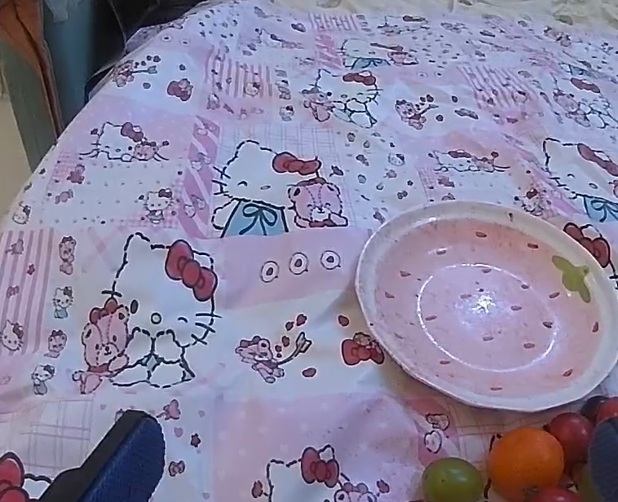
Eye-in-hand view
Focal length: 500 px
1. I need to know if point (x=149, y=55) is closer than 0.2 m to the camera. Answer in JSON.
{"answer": false}
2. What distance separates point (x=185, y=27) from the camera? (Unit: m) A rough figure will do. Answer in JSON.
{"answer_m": 0.57}
